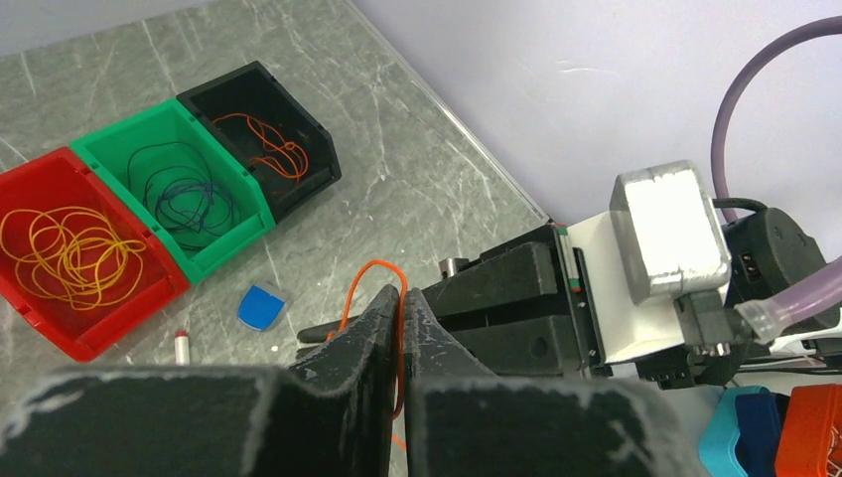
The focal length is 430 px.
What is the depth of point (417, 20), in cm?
77.5
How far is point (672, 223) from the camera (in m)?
0.139
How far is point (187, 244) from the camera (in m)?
0.509
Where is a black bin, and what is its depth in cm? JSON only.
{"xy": [243, 94], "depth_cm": 57.4}
